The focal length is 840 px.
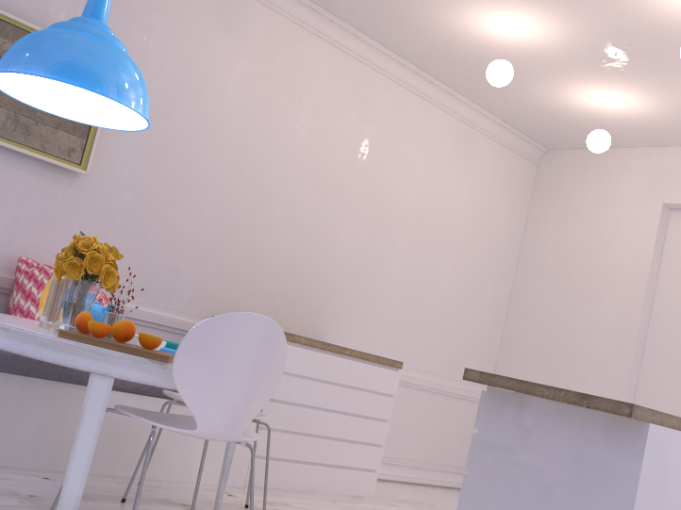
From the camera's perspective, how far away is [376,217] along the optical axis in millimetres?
5984

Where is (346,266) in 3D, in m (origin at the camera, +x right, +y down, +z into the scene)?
(0.04, 0.08, 5.81)

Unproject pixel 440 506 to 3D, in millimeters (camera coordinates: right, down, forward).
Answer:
(639, 1623, 5430)

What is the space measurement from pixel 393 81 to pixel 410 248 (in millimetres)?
1226

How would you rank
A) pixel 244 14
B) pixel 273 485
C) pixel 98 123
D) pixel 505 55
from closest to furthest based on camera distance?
1. pixel 98 123
2. pixel 273 485
3. pixel 244 14
4. pixel 505 55

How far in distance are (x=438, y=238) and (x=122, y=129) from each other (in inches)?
146

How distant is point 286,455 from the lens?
462 cm

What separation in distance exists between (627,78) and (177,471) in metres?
3.69

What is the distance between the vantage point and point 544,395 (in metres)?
2.87

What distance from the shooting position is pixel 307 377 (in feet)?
15.5

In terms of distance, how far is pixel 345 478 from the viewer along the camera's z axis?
4955 mm

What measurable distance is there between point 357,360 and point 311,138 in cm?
152

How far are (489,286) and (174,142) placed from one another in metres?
3.21

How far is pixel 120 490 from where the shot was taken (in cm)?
355

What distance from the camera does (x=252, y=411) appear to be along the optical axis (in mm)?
2698

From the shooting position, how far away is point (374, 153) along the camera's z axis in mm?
5929

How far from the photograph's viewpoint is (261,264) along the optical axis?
529 cm

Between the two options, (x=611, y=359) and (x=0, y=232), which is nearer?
(x=0, y=232)

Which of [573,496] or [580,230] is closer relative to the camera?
[573,496]

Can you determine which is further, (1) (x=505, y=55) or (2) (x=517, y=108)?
(2) (x=517, y=108)

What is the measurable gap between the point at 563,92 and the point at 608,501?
377cm

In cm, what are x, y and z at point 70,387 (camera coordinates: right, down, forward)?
(-119, 59, 364)

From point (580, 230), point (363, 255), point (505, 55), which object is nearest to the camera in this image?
point (505, 55)
